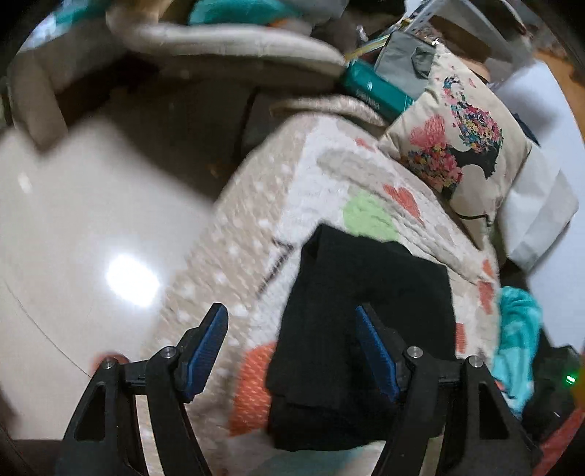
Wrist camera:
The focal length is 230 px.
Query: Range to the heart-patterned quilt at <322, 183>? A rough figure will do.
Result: approximately 27 cm
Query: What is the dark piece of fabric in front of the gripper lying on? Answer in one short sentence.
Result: It is lying on a pale patterned bed cover with colourful shapes on it.
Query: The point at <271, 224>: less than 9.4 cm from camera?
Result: no
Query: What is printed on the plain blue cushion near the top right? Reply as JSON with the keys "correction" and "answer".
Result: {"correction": "The cushion is cream, not plain blue.", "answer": "It has a pink and dark floral-style print."}
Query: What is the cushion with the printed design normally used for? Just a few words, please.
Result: Resting or leaning on
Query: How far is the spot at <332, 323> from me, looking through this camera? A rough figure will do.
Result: approximately 14 cm
